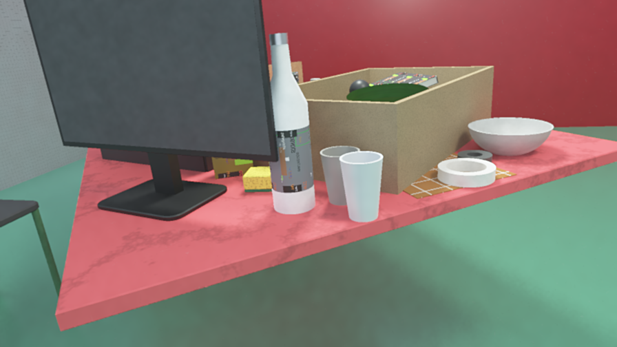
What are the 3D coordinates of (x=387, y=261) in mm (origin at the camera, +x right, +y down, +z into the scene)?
(361, 405, 1909)

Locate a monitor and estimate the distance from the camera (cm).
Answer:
[159, 88], 75.6 cm

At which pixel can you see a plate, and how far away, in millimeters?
(385, 92), 1011 millimeters

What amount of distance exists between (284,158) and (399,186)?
0.227 m

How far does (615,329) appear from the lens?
1.395m

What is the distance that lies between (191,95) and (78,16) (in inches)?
11.49

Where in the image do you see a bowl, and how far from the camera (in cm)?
(509, 142), 89.1 cm

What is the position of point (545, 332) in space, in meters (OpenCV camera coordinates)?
(0.802, 0.537, 1.409)

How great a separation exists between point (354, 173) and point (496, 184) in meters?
0.319

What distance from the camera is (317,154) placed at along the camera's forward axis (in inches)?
34.05

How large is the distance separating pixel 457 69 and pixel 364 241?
3.657ft

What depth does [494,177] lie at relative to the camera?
79.1 centimetres

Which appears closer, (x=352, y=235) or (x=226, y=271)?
(x=226, y=271)

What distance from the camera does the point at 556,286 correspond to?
1.642m

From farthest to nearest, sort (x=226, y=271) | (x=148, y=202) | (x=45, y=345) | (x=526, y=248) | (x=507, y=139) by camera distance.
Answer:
(x=526, y=248) > (x=45, y=345) > (x=507, y=139) > (x=148, y=202) > (x=226, y=271)

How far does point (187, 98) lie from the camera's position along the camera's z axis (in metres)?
0.734

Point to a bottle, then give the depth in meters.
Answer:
(290,135), 0.686 meters

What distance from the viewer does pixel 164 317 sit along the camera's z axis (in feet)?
5.409

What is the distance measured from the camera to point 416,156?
822 mm

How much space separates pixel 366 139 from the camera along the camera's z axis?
78.1cm

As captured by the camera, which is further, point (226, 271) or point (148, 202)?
point (148, 202)
